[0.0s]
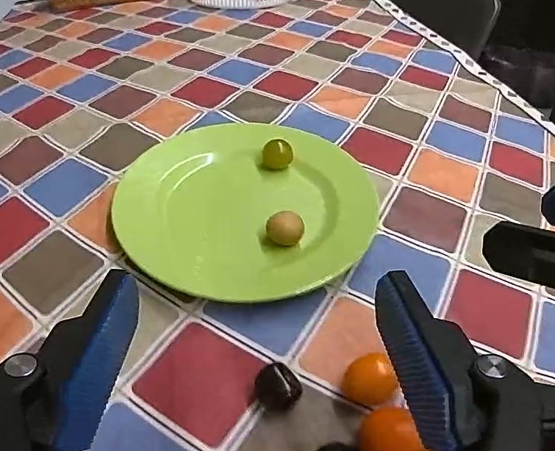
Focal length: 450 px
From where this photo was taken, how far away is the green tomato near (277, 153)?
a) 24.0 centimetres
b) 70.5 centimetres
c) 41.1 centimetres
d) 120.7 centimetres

c)

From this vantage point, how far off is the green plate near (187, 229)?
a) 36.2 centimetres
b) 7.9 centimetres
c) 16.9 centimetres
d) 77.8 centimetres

a)

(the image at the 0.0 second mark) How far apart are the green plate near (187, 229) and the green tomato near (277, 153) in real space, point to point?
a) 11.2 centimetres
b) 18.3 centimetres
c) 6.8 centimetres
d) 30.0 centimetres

a)

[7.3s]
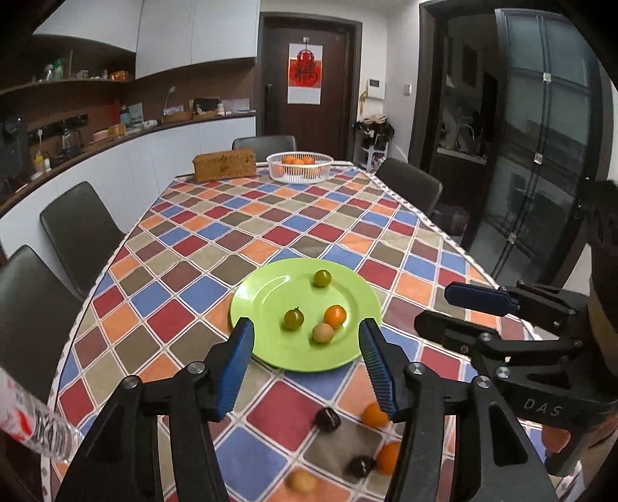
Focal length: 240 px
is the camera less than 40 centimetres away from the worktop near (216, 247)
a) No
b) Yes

a)

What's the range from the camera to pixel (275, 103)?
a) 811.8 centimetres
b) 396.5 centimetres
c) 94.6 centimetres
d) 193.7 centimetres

d)

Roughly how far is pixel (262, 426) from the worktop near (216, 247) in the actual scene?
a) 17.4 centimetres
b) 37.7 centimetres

b)

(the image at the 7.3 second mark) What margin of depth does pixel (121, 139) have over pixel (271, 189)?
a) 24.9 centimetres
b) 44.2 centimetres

a)

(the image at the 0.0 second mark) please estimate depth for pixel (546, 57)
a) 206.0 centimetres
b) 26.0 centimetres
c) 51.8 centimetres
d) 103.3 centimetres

a)

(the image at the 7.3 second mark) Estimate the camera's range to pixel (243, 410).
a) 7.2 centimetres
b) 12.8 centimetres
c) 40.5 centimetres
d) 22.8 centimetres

d)

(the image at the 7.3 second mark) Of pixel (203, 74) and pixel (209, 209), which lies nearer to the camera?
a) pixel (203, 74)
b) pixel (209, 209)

b)

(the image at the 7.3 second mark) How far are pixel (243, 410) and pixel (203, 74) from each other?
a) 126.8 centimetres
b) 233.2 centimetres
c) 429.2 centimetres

b)

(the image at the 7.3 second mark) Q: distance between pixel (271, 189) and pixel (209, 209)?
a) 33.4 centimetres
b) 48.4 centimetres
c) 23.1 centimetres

c)

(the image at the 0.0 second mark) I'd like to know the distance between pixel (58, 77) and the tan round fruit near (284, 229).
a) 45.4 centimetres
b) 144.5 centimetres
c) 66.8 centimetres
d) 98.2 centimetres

a)

